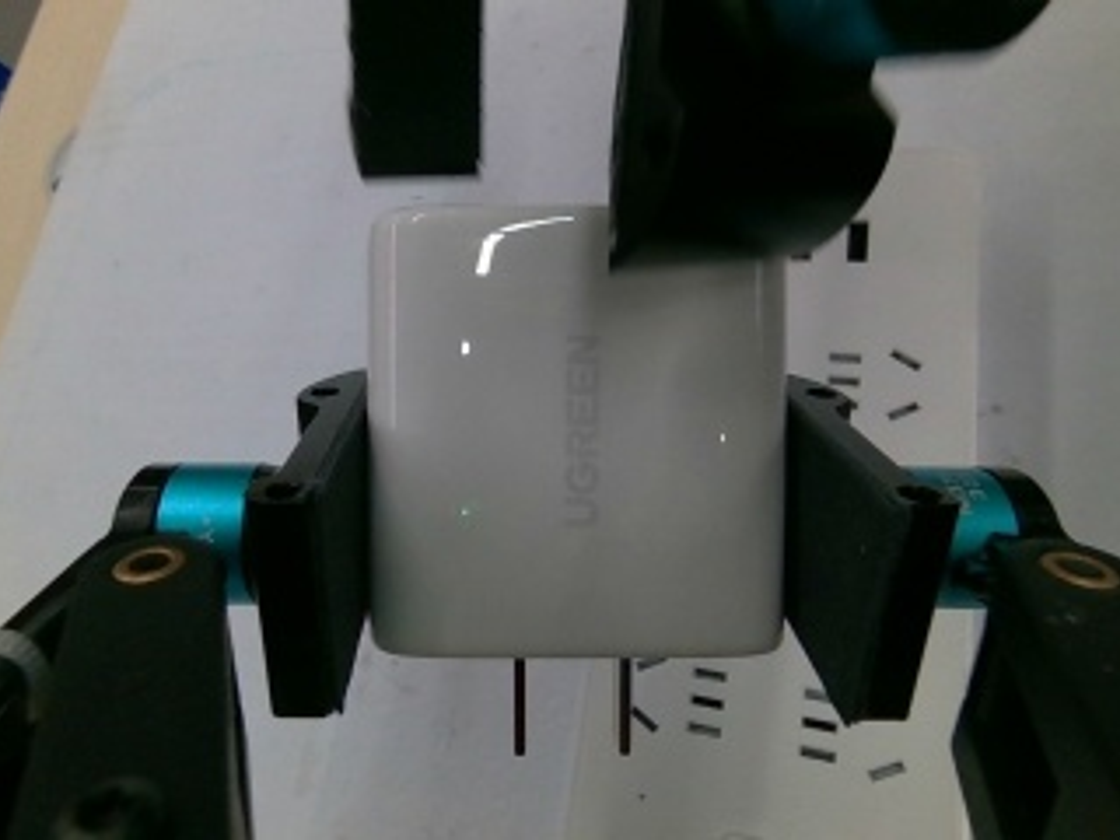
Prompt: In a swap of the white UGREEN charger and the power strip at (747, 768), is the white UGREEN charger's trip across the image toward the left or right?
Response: right

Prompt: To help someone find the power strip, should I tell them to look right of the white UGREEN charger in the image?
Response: yes

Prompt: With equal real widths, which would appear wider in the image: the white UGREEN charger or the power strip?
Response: the white UGREEN charger

